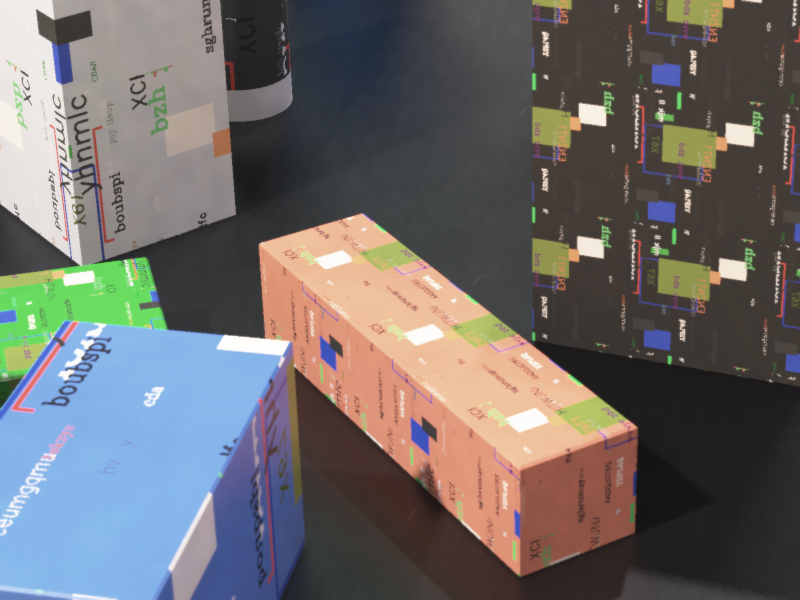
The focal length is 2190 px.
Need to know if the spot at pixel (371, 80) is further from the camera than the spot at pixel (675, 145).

yes

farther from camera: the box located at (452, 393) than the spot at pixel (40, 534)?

yes

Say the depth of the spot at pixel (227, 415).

24.3 inches

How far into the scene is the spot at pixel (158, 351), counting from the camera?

25.6 inches

